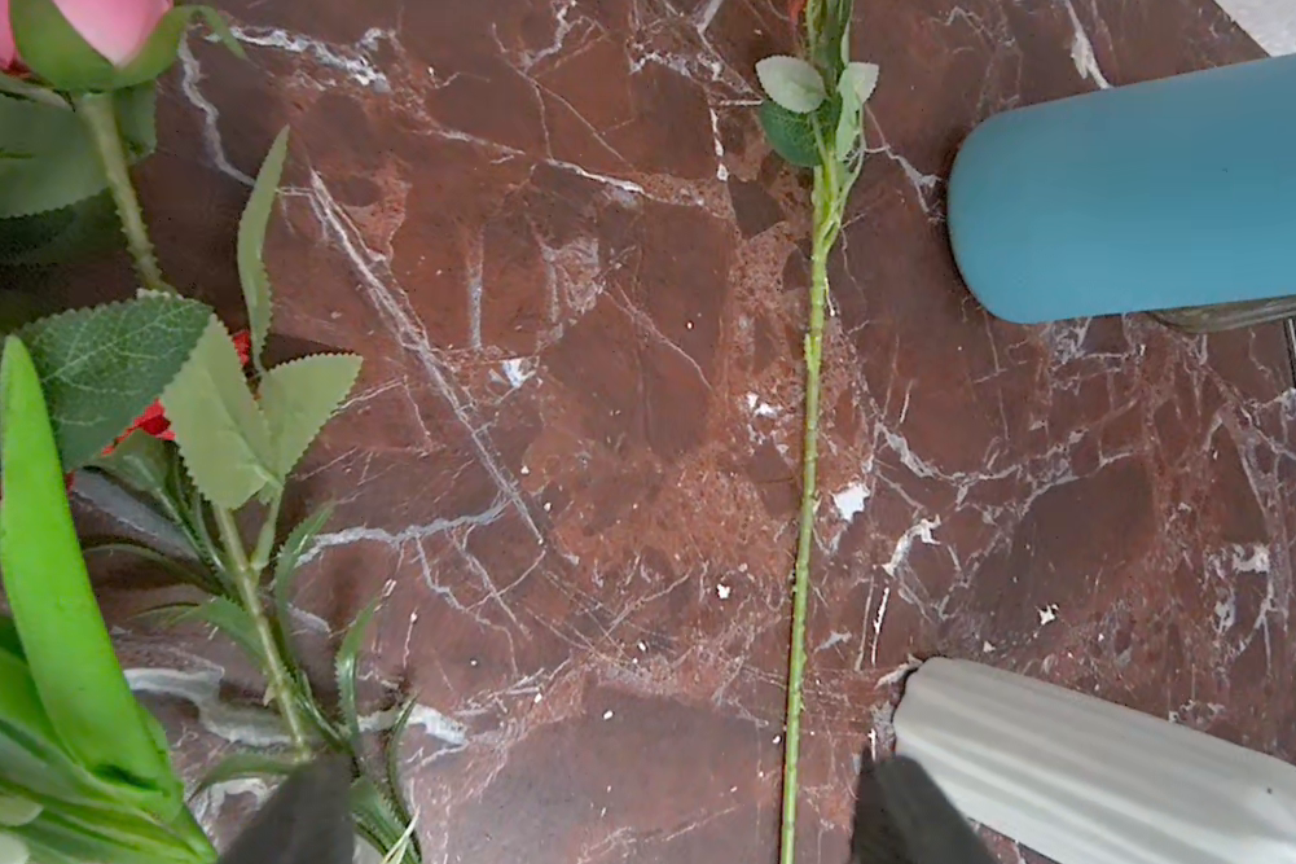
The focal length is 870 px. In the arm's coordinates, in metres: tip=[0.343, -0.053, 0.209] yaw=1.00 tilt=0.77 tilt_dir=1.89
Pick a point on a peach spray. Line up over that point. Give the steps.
Peach spray: pixel (815, 349)
Where the gripper would land: (261, 552)
Gap right in the picture ≈ 0.219 m
Gap up in the picture ≈ 0.064 m
Picture right, in the arm's axes = (cos(yaw), sin(yaw)) = (cos(1.00), sin(1.00)) = (0.540, 0.841)
Picture up, in the arm's axes = (-sin(yaw), cos(yaw)) = (-0.841, 0.540)
Move = gap right · picture right + gap up · picture up = 0.219 · (0.540, 0.841) + 0.064 · (-0.841, 0.540) = (0.064, 0.219) m
New position = tip + move = (0.343, -0.053) + (0.064, 0.219) = (0.407, 0.166) m
Distance to move = √(0.064² + 0.219²) = 0.228 m
Lined up to begin with (within 0.02 m)? 0.228 ≥ 0.02, so no
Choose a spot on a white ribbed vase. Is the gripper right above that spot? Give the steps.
White ribbed vase: pixel (1173, 829)
Where the gripper would land: (261, 552)
Gap right in the picture ≈ 0.275 m
Gap up in the picture ≈ -0.093 m
Picture right, in the arm's axes = (cos(yaw), sin(yaw)) = (cos(1.00), sin(1.00)) = (0.540, 0.841)
Picture up, in the arm's axes = (-sin(yaw), cos(yaw)) = (-0.841, 0.540)
Move = gap right · picture right + gap up · picture up = 0.275 · (0.540, 0.841) + (-0.093) · (-0.841, 0.540) = (0.227, 0.181) m
New position = tip + move = (0.343, -0.053) + (0.227, 0.181) = (0.570, 0.128) m
Distance to move = √(0.227² + 0.181²) = 0.290 m
Lined up (within 0.02 m)? 0.290 ≥ 0.02, so no
